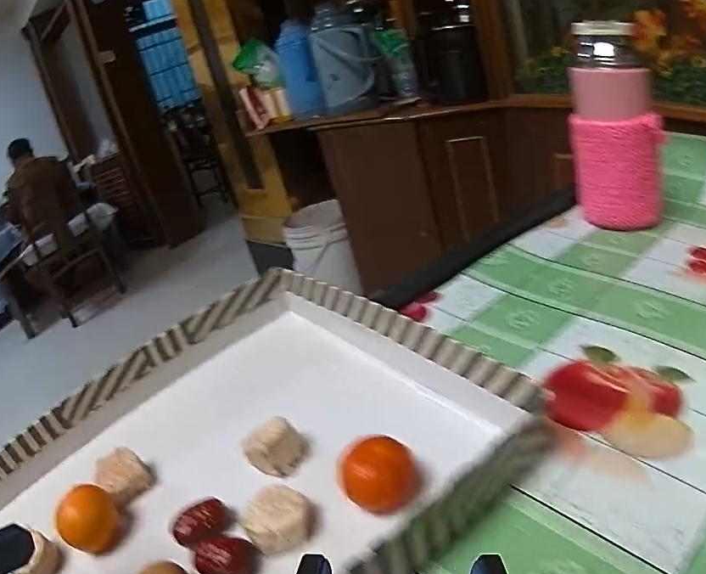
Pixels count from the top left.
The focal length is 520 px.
> Quick one: depth of the point at [678, 465]? (Unit: centimeters) No need to be exact.
approximately 19 cm
> How far apart, point to point, are the point at [191, 103] and the point at [105, 239]? (Unit: centimeters) No need to be exact.
approximately 166 cm
> Next: depth of the point at [428, 452] minus depth of the point at [389, 493]. (Unit: centimeters) No need to be exact.
approximately 3 cm
> distance from camera to the point at [191, 103]? (Unit: centimeters) No need to be exact.
approximately 420 cm
> Which one is deeper in the image, the point at [105, 239] or the point at [531, 425]?
the point at [105, 239]
> Determine whether the point at [62, 87] is positioned at a distance of less than 200 cm from the camera. Reply YES or NO.
NO
